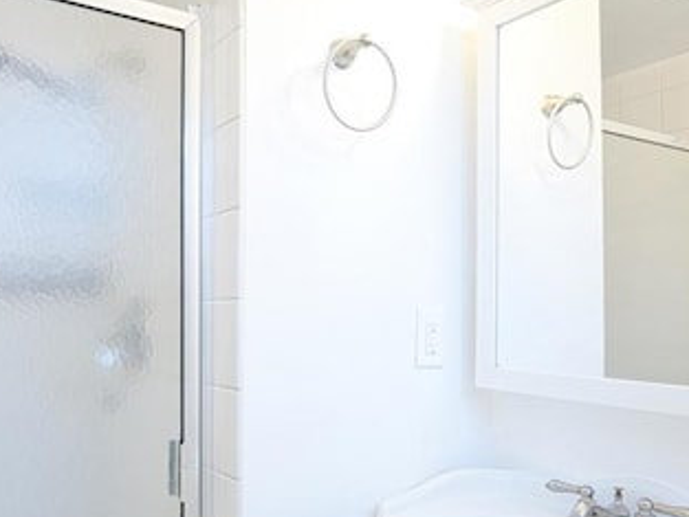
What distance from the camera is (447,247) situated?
149cm

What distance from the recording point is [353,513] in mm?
1261

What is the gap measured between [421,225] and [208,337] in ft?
1.71

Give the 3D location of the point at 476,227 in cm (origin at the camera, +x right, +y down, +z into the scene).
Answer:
(29, -6, 150)

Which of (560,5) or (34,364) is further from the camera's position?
(560,5)

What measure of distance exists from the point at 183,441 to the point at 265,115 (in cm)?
64

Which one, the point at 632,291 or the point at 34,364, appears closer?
the point at 34,364

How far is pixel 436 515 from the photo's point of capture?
1.27 m

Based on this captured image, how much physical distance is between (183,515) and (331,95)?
0.87 metres

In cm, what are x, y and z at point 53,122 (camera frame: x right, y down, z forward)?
(-51, -23, 113)

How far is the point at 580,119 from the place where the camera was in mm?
1384

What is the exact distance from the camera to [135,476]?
116cm

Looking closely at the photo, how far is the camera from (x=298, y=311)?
48.2 inches

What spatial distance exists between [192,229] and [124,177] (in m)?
0.16

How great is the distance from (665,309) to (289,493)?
763 millimetres

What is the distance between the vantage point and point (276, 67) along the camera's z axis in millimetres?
1244

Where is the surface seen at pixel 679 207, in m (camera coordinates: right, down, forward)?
(0.58, -0.08, 1.23)

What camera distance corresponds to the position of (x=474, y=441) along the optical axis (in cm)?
150

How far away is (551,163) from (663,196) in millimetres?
242

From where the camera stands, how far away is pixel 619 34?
132 cm

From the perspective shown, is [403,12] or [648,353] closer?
[648,353]
